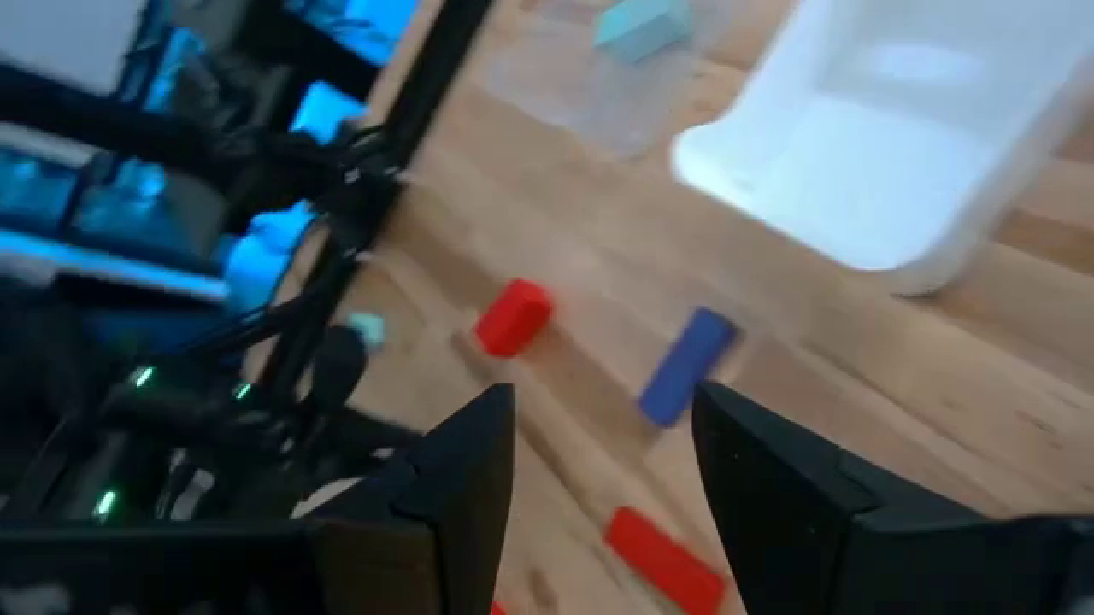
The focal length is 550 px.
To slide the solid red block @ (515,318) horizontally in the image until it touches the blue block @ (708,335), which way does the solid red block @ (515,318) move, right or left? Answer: right
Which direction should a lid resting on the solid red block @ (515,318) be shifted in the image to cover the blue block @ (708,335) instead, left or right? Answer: right
